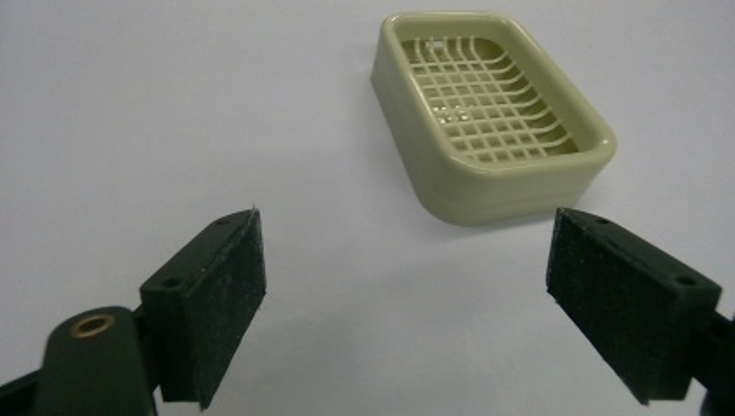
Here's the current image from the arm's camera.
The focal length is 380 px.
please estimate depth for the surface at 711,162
Approx. 0.208m
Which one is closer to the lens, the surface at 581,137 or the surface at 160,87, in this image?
The surface at 581,137
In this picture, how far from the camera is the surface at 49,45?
Approx. 0.215m
